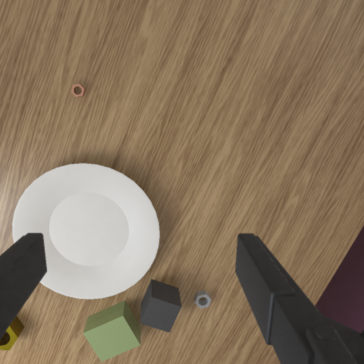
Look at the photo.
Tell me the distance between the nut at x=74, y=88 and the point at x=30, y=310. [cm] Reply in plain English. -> roughly 29cm
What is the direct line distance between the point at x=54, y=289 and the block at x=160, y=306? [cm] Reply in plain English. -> Around 13cm, point to point.
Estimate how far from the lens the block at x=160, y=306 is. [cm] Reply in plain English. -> 35cm or so.
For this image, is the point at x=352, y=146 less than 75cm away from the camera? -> yes
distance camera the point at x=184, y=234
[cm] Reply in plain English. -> Estimated at 37cm.
